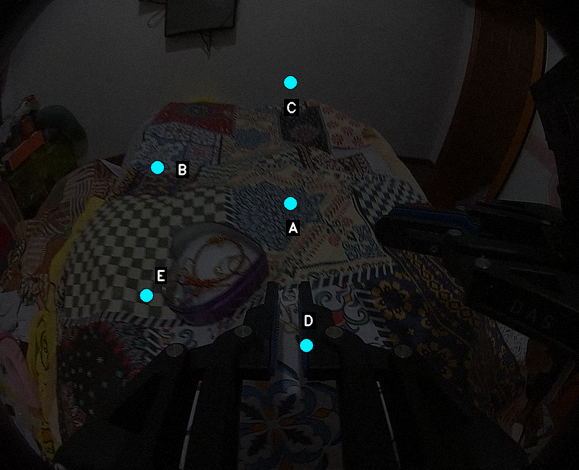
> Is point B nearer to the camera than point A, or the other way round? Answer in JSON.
{"result": "point A"}
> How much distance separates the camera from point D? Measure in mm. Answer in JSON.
{"result_mm": 76}
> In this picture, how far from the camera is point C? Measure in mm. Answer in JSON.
{"result_mm": 1164}
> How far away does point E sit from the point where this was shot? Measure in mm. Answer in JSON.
{"result_mm": 186}
